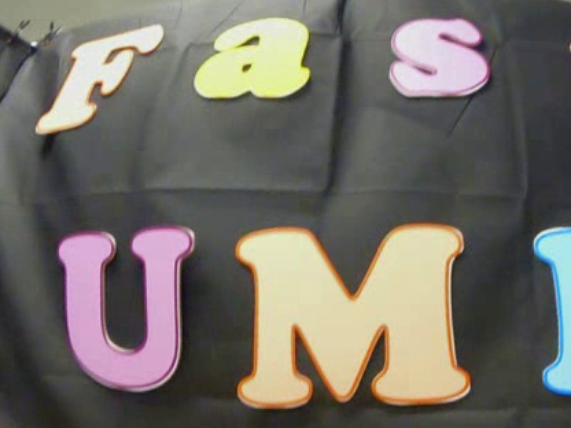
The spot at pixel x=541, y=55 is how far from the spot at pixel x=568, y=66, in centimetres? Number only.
6.9

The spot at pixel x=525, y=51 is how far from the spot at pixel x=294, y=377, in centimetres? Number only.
90.4

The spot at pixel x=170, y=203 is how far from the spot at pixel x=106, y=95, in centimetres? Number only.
34.1

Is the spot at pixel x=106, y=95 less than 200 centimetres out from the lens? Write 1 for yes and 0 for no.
1

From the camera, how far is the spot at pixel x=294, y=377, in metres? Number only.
0.642

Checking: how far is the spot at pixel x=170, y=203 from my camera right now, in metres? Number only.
0.780

